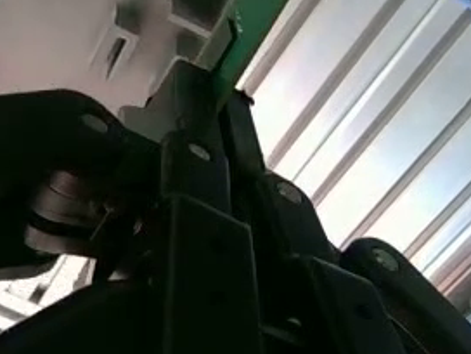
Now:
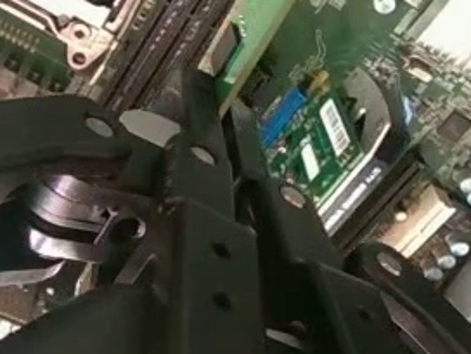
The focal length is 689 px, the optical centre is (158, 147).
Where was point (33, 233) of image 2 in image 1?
moved
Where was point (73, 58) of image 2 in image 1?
out of view
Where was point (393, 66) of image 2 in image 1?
out of view
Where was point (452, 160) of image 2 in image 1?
out of view
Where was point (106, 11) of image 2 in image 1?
out of view
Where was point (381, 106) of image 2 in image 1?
out of view
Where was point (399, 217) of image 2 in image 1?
out of view
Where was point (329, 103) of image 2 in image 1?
out of view
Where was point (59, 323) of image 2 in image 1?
on the gripper
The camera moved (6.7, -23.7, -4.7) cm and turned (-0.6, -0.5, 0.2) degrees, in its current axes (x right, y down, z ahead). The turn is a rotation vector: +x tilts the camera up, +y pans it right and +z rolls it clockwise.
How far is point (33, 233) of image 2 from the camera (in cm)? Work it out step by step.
Match in image 1: it moved, so can't triangulate
Depth by eye ≈ 11.2 cm
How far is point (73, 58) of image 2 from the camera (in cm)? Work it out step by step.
Match in image 1: out of view, so can't triangulate
Depth by eye ≈ 28.5 cm
